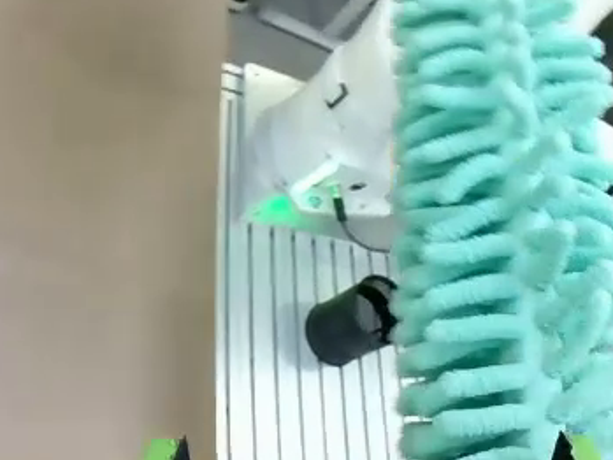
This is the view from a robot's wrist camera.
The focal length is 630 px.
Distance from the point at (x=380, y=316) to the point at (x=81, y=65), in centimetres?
About 38.7 centimetres.
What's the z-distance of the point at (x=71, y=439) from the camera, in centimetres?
About 42.7 centimetres.
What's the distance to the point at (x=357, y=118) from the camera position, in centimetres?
About 60.2 centimetres.
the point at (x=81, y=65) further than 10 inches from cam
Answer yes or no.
Yes.
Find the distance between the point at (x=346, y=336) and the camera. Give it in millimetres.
About 626 millimetres.
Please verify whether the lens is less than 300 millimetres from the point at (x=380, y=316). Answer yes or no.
No.
